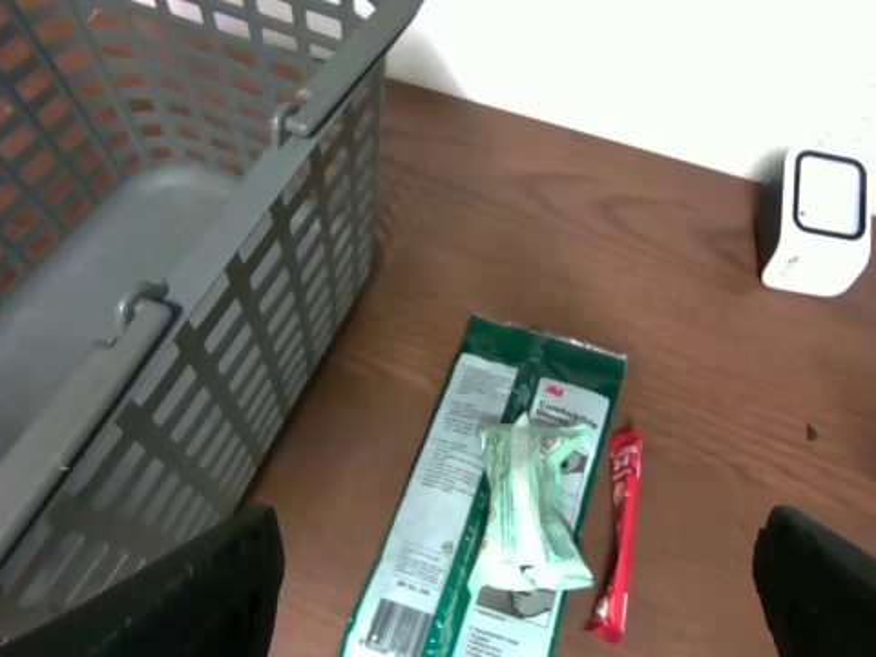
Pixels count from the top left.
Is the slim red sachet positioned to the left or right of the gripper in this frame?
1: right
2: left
1
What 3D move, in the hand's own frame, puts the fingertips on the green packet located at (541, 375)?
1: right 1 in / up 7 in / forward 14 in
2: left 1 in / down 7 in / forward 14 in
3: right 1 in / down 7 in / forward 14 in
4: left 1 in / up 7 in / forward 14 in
3
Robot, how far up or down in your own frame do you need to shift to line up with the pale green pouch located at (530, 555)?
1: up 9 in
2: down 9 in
2
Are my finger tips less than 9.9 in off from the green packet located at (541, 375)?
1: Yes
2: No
2
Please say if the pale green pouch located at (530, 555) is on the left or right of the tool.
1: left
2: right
2
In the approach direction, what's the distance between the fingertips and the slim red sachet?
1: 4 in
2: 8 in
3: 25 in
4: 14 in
2
